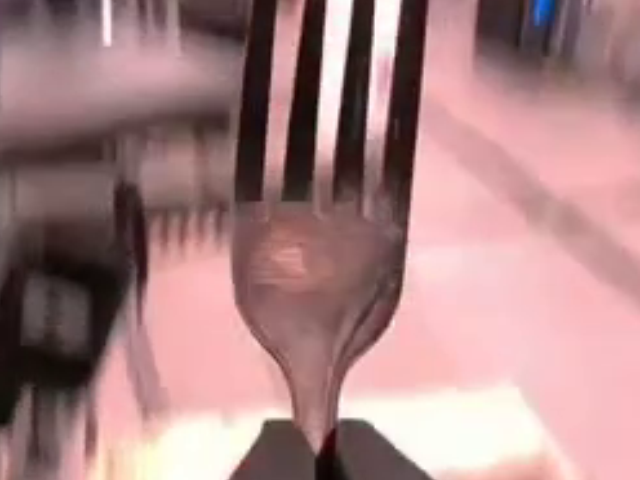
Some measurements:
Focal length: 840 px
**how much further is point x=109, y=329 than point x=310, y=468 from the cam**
About 206 mm.

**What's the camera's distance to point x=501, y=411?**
About 639 mm.

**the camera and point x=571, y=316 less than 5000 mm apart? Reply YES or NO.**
YES.

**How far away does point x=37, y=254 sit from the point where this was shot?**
About 268 mm.

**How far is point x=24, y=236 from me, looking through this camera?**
About 268 mm.

